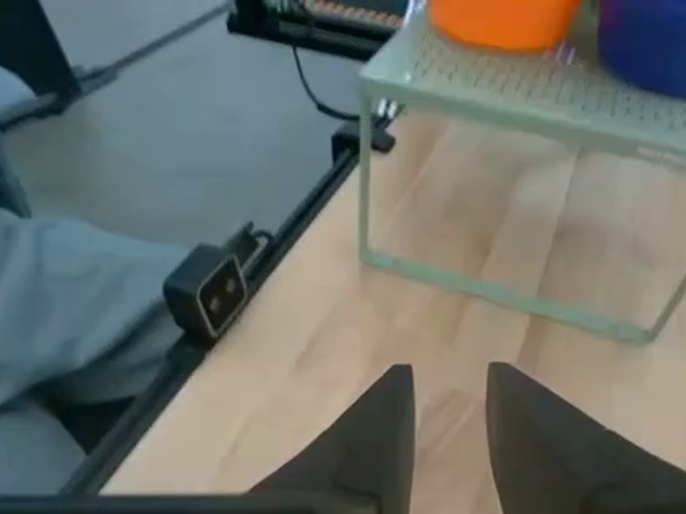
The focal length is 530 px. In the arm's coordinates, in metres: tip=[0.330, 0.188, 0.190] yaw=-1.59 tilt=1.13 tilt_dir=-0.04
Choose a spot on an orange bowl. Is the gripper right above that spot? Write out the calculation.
Orange bowl: at (511, 25)
Where the gripper would land: below the image
Gap right in the image ≈ 0.055 m
Gap up in the image ≈ 0.272 m
Image right, in the arm's axes = (cos(yaw), sin(yaw)) = (cos(-1.59), sin(-1.59)) = (-0.019, -1.000)
Image up, in the arm's axes = (-sin(yaw), cos(yaw)) = (1.000, -0.019)
Move = gap right * image right + gap up * image up = 0.055 * (-0.019, -1.000) + 0.272 * (1.000, -0.019) = (0.271, -0.060) m
New position = tip + move = (0.330, 0.188) + (0.271, -0.060) = (0.601, 0.128) m
Length of the move = sqrt(0.271^2 + (-0.060)^2) = 0.278 m
Lined up (within 0.02 m)? 0.278 >= 0.02, so no
